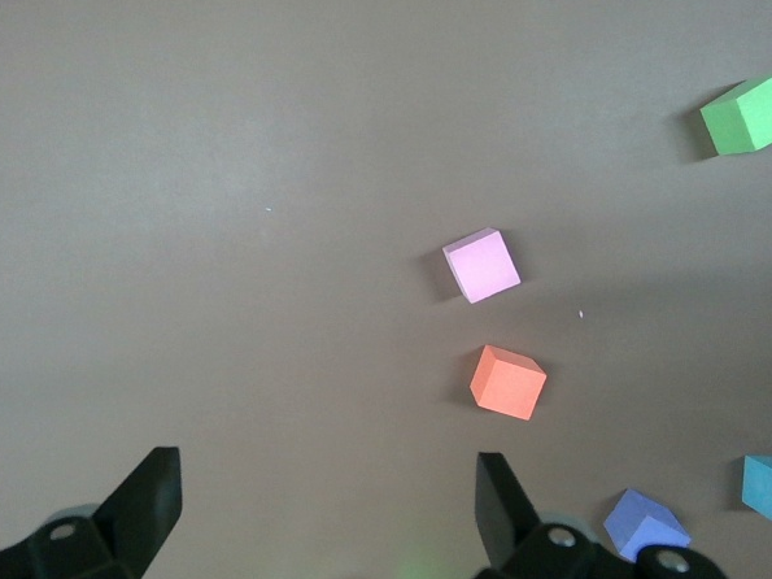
**Question:** if the hand moves 100 cm straight ahead, does it still fall short of the pink block
Answer yes or no.
**Answer:** no

**Question:** Does the pink block sit on the left-hand side of the gripper in this picture? Answer yes or no.
**Answer:** no

**Question:** Need the vertical delta between the gripper's pointing axis and the pink block in tool coordinates. Report lengths in centimeters.
**Answer:** up by 5.2 cm

